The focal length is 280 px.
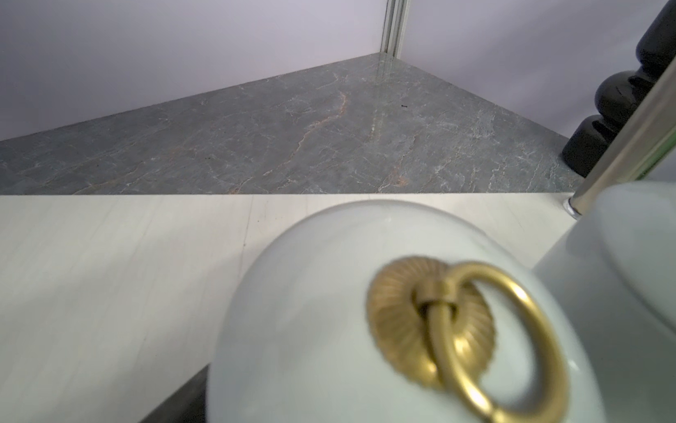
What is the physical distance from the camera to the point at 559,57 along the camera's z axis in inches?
17.69

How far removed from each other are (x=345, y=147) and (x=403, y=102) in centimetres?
17.1

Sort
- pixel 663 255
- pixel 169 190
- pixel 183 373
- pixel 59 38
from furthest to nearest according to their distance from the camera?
pixel 59 38 > pixel 169 190 > pixel 183 373 > pixel 663 255

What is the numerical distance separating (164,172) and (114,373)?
0.223 metres

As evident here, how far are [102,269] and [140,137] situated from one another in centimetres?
24.1

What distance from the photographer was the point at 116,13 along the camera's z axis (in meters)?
0.342

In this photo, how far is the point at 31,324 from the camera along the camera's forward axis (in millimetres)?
127

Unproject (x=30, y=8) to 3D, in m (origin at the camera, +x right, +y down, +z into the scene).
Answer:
(-0.304, -0.188, 0.302)

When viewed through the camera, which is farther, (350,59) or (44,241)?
(350,59)

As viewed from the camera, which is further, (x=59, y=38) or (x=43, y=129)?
(x=43, y=129)

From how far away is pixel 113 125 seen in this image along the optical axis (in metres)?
0.347

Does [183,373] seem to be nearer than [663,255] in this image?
No

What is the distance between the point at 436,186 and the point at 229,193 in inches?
8.84

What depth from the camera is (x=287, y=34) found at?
48.8 centimetres

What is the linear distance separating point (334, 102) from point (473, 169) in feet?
0.740

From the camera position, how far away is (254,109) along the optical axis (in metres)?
0.399

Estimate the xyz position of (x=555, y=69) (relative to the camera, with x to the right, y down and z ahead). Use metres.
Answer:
(0.378, -0.230, 0.459)

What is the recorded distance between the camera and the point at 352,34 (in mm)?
578

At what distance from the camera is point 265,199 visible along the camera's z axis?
0.187 meters

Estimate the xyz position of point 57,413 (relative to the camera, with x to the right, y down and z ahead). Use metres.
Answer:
(-0.102, 0.069, 0.106)

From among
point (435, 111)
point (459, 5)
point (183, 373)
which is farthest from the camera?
point (459, 5)

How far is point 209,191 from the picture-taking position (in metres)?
0.283

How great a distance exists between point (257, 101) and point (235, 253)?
317 millimetres
